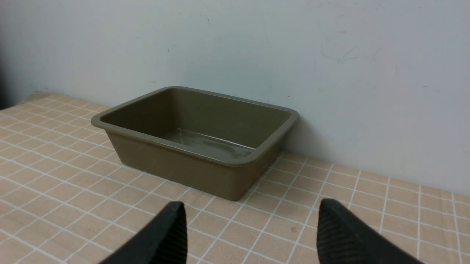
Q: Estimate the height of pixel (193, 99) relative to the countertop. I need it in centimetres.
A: It's 7.4 cm up.
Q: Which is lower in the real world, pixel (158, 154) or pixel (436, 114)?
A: It's pixel (158, 154).
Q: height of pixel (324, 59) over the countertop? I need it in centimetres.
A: Its height is 18.4 cm.
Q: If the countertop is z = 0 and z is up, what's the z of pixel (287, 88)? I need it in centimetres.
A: It's 12.4 cm up.
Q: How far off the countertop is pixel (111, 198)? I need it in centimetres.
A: Its height is 0.0 cm.
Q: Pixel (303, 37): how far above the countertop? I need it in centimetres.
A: Its height is 21.6 cm.
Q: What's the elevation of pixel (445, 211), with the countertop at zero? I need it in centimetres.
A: Its height is 0.0 cm.
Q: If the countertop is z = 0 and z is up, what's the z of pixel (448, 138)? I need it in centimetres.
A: Its height is 8.8 cm.
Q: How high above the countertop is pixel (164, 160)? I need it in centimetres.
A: Its height is 4.6 cm.
